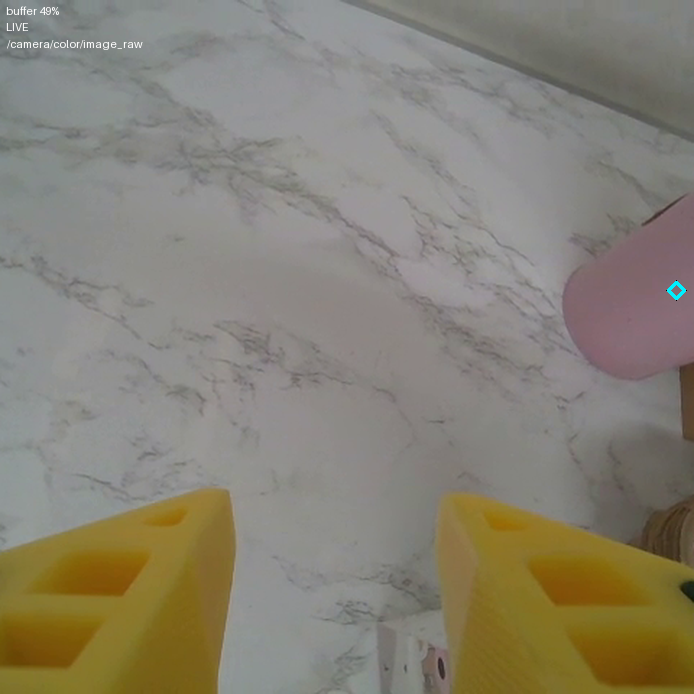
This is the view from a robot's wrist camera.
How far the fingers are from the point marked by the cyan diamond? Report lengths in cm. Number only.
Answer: 35.2
